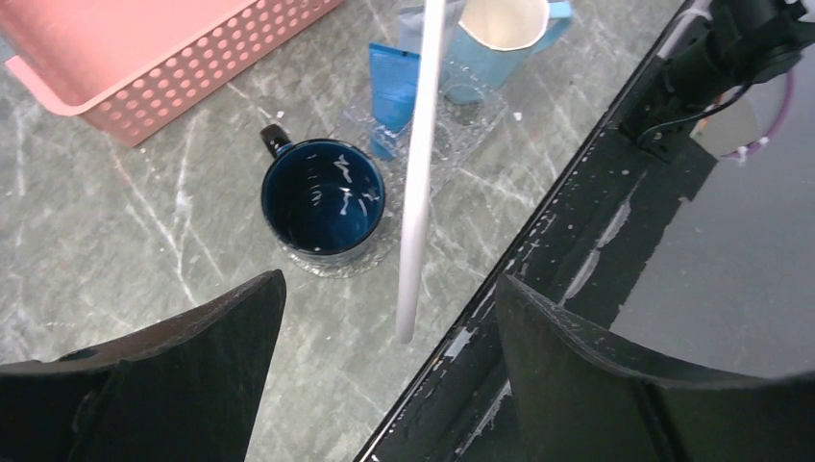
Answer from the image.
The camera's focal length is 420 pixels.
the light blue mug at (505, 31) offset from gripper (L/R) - right by 84 mm
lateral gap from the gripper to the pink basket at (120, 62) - left by 269 mm
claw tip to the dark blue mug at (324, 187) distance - 230 mm
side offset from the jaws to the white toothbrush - right by 11 mm
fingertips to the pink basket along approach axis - 290 mm
